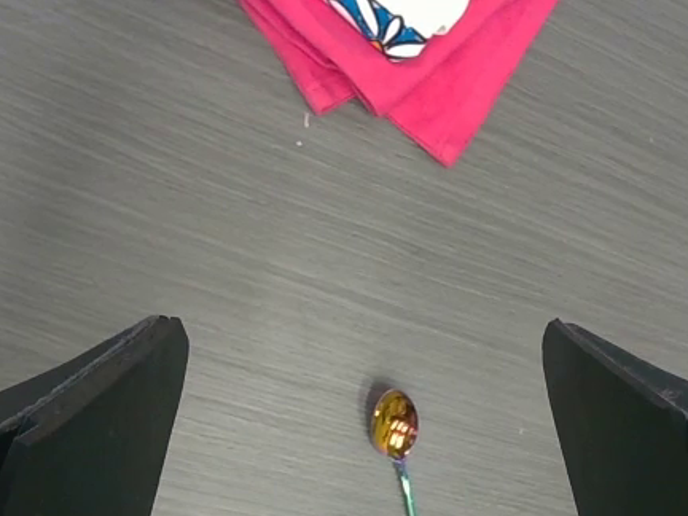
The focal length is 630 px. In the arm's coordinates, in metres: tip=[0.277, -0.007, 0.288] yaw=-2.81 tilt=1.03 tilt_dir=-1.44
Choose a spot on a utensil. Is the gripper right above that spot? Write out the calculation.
Utensil: at (395, 418)
Going straight down, the gripper lands at: (238, 330)
Error right in the image ≈ 0.101 m
Error up in the image ≈ -0.058 m
Image right, in the arm's axes = (cos(yaw), sin(yaw)) = (cos(-2.81), sin(-2.81)) = (-0.946, -0.326)
Image up, in the arm's axes = (-sin(yaw), cos(yaw)) = (0.326, -0.946)
Move = error right × image right + error up × image up = 0.101 × (-0.946, -0.326) + (-0.058) × (0.326, -0.946) = (-0.114, 0.022) m
New position = tip + move = (0.277, -0.007) + (-0.114, 0.022) = (0.163, 0.015) m
Distance to move = √((-0.114)² + 0.022²) = 0.116 m
Lined up (within 0.02 m)? 0.116 ≥ 0.02, so no
